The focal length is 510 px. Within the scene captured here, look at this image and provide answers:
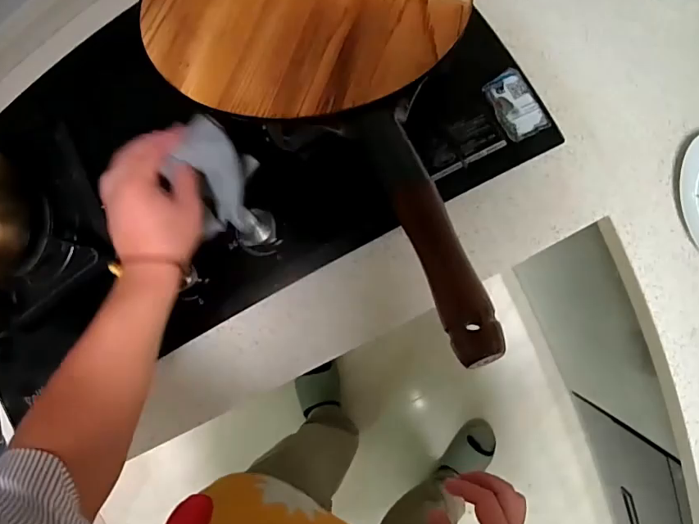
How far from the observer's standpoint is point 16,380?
1.990ft

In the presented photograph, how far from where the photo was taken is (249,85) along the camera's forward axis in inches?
15.03

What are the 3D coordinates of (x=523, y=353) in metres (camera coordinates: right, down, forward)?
(0.497, 0.241, 1.363)

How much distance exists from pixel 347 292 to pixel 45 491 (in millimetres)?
350

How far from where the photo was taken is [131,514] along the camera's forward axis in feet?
4.52

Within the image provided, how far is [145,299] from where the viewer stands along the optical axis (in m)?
0.40

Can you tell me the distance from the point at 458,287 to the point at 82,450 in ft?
0.99

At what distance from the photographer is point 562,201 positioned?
1.730 feet

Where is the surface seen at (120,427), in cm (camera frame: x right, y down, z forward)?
(-18.9, 13.3, 37.2)

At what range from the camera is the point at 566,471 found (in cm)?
129.1

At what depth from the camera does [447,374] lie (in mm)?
1314

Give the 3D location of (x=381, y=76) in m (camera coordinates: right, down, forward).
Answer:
(0.027, -0.144, 0.374)

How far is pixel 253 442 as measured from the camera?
1.32m

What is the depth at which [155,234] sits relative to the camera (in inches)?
16.20

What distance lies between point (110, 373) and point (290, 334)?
0.21 m
